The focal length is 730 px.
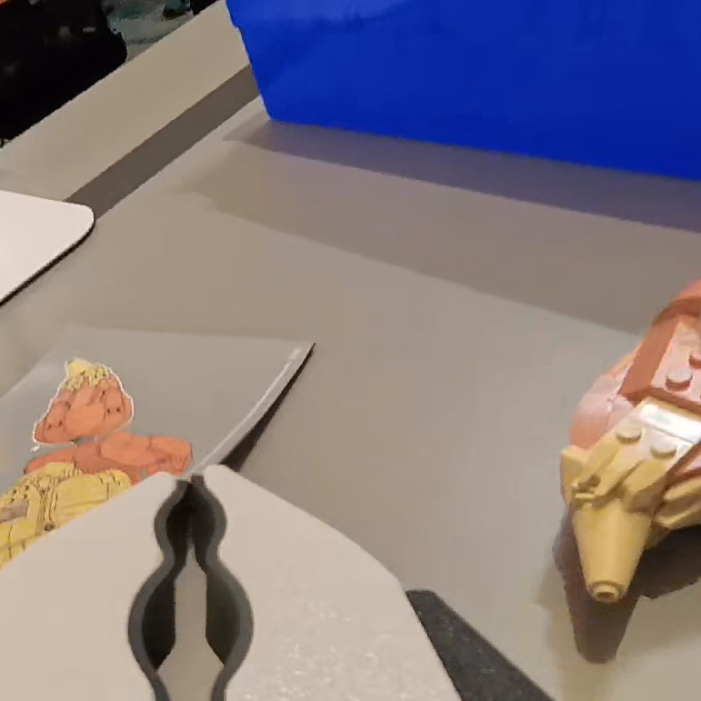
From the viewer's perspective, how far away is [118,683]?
7.2cm

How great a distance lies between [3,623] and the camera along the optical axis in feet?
0.26

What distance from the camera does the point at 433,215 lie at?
1.154ft

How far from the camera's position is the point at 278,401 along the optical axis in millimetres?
271

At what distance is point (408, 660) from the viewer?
0.08 metres

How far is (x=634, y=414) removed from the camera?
0.19 meters

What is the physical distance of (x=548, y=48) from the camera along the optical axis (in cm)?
33.4
